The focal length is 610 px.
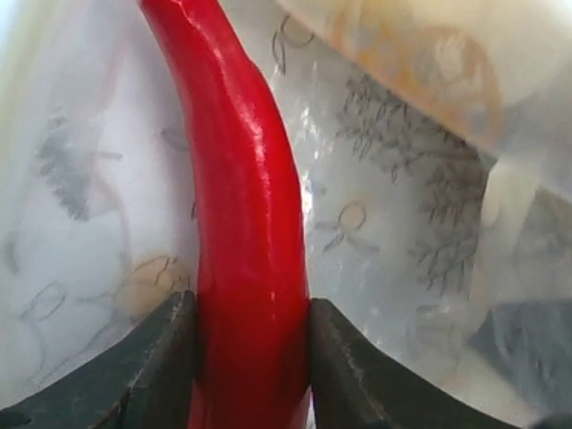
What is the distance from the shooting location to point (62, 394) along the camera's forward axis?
0.275 ft

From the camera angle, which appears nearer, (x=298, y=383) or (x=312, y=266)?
(x=298, y=383)

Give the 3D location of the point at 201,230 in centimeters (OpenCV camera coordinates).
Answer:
(-1.9, 0.4, 13.6)

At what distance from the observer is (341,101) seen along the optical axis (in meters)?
0.159

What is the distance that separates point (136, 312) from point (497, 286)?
9.9 cm

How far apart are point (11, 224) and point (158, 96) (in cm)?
4.3

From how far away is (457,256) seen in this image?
0.188 metres

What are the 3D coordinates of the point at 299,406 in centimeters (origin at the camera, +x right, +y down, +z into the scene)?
(0.3, 4.5, 14.2)

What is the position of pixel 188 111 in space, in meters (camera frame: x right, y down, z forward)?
(-0.021, -0.022, 0.128)

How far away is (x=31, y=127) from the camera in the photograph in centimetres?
12.7

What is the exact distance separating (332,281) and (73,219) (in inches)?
2.85

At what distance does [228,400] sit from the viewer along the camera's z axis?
0.445 ft

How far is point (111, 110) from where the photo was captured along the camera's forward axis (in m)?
0.133

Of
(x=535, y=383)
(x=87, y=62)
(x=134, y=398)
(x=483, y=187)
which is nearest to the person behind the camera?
(x=134, y=398)

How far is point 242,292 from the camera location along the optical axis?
131 mm

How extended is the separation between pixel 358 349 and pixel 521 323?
0.074 meters

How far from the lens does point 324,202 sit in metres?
0.163

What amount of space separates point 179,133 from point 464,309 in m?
0.109

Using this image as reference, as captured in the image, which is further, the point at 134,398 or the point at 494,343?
the point at 494,343

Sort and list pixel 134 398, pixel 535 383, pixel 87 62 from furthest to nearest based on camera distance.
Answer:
pixel 535 383 > pixel 87 62 > pixel 134 398

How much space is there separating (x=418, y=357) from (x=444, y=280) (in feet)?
0.084

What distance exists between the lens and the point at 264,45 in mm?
146
